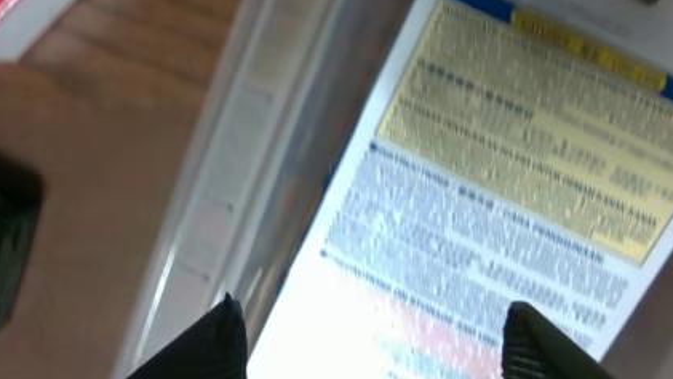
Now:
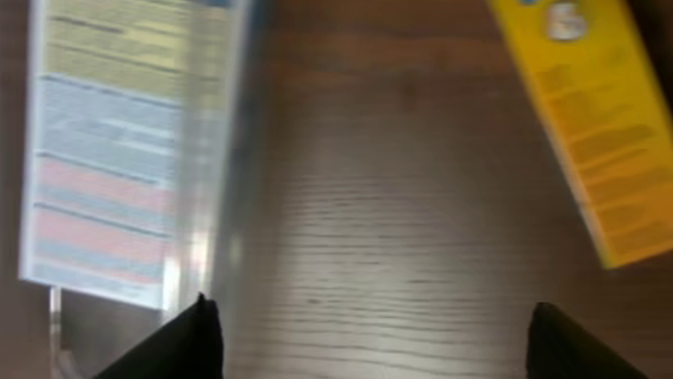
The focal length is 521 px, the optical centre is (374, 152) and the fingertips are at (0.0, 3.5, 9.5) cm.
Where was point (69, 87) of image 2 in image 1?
[410, 171]
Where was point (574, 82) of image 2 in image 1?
out of view
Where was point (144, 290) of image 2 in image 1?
out of view
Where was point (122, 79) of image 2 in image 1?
[504, 182]
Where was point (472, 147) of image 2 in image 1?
out of view
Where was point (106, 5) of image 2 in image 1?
[519, 68]
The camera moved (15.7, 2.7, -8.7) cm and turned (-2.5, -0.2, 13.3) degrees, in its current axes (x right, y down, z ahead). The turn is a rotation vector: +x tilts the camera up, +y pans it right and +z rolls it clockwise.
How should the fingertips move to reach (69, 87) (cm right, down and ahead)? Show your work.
Match in image 1: (410, 171)
Lens distortion: small
With the camera's turn undone = (410, 171) rotated by (2.5, 0.2, -13.3) degrees = (413, 139)
Parallax in x = 413 - 69 = 344 px
Pixels from centre = 413 - 374 = 39 px
Depth = (focal length * move right - pixels from centre * move ahead) / parallax = (521 * 15.7 - 39 * (-8.7)) / 344 = (8179.7 - (-339.3)) / 344 = 8519 / 344 = 24.8 cm
Right of the camera: about -14.7 cm
Down from the camera: about -3.1 cm
From the fingertips = (right, down, depth) - fingertips = (-14.7, -3.1, 24.8) - (0.0, 3.5, 9.5) = (-14.7, -6.6, 15.3) cm
If I closed now, would that point be between the fingertips? no
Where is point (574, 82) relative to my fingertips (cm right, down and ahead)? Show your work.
Match in image 1: out of view, so can't triangulate
Estimated depth: about 19.4 cm
Right of the camera = (x - centre x) * depth / focal length = (574 - 374) * 19.4 / 521 = 7.4 cm
Down from the camera = (y - centre y) * depth / focal length = (82 - 152) * 19.4 / 521 = -2.6 cm
From the fingertips = (right, down, depth) - fingertips = (7.4, -2.6, 19.4) - (0.0, 3.5, 9.5) = (7.4, -6.1, 9.9) cm
If I closed now, would that point be between the fingertips? no
